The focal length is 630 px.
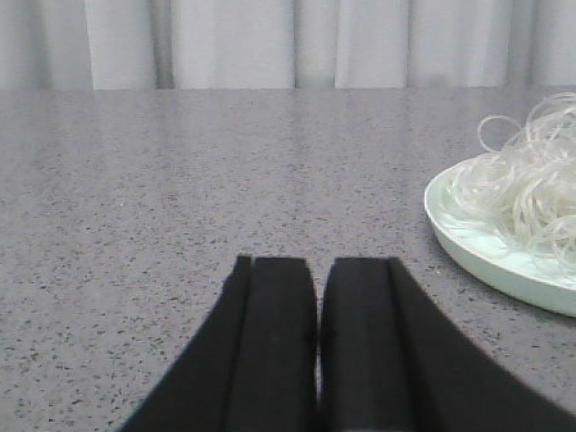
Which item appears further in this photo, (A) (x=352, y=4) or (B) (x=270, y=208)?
(A) (x=352, y=4)

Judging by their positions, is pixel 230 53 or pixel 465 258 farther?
pixel 230 53

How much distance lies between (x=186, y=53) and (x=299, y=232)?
40.4 centimetres

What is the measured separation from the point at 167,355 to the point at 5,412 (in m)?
0.060

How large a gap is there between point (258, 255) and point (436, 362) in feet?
0.859

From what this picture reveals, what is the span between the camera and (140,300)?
308mm

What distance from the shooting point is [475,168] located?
0.395 meters

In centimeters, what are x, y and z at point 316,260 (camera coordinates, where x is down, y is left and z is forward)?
(2.4, -1.5, 33.6)

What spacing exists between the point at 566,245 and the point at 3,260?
0.943 feet

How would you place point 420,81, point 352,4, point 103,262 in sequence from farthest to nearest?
point 420,81, point 352,4, point 103,262

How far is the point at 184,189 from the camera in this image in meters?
0.434

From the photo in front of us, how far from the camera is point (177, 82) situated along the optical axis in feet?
2.367

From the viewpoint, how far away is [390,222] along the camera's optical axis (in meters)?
0.375

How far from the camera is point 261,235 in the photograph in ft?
1.198

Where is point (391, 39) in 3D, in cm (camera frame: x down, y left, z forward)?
(-19.6, -11.5, 67.7)

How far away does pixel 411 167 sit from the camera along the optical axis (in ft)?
1.508

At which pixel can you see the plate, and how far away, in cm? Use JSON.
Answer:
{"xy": [513, 260], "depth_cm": 30.3}

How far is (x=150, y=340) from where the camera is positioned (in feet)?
0.917
